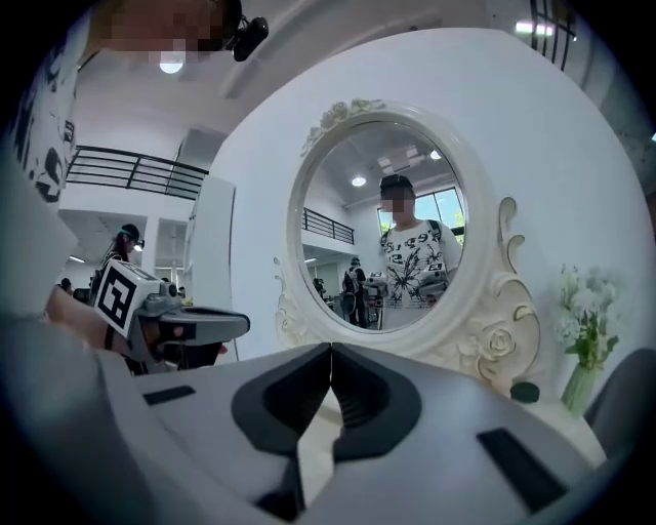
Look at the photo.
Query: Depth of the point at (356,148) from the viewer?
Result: 37.4 centimeters
